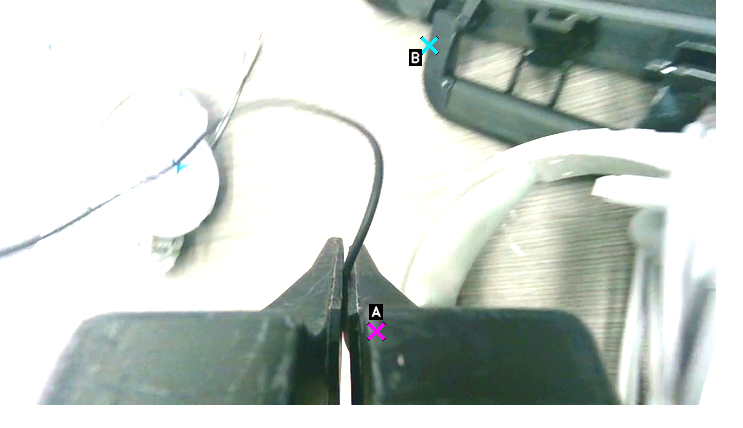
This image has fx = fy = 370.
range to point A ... 3.5 cm
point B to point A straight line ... 22.5 cm
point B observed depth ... 22.5 cm
